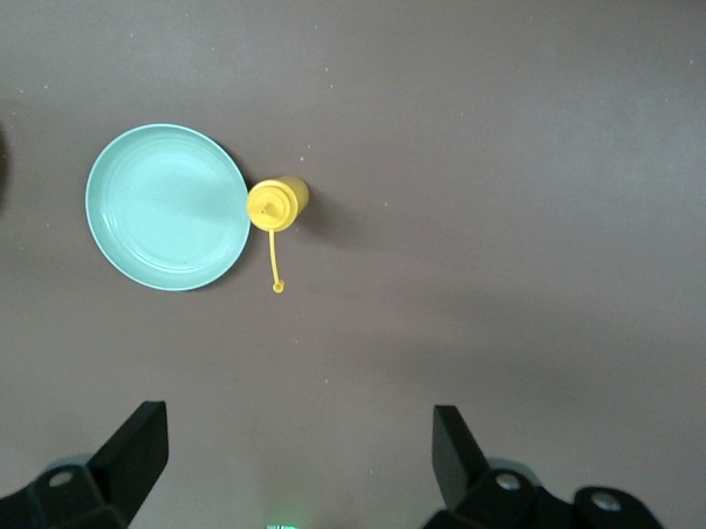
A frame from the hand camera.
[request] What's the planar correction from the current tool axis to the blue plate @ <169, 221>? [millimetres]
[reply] Go 189 mm left and 48 mm up.
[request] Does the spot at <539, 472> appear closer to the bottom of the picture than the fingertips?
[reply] Yes.
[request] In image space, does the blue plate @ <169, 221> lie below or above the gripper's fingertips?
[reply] In the photo, the blue plate @ <169, 221> is above the gripper's fingertips.
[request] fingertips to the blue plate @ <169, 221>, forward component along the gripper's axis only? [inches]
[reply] The blue plate @ <169, 221>: 15.9 in.
